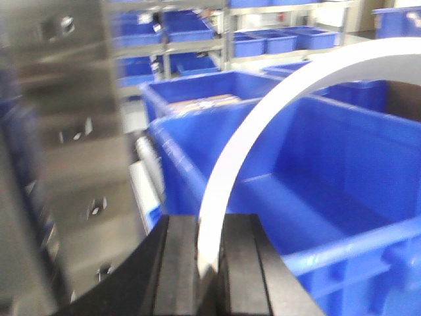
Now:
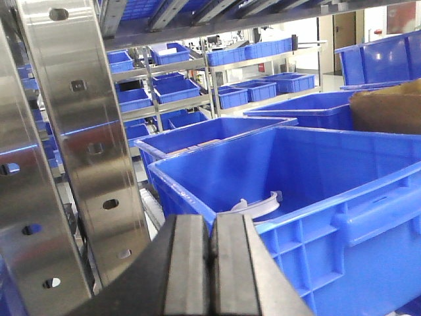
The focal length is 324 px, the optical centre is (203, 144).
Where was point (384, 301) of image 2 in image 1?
out of view
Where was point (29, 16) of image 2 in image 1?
out of view
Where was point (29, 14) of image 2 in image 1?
out of view
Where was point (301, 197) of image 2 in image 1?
[316, 178]
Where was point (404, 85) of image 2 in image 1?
out of view
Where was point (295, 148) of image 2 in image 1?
[321, 124]
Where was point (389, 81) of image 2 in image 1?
out of view
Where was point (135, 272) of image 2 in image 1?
on the gripper
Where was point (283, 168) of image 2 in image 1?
[301, 143]
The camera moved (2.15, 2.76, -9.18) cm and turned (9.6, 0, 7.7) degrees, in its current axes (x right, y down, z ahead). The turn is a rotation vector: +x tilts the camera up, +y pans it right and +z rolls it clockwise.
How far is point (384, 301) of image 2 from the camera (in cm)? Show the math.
Same point in image 1: out of view, so can't triangulate
Depth ≈ 37.4 cm
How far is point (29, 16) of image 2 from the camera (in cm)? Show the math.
Same point in image 1: out of view, so can't triangulate
Depth ≈ 21.3 cm
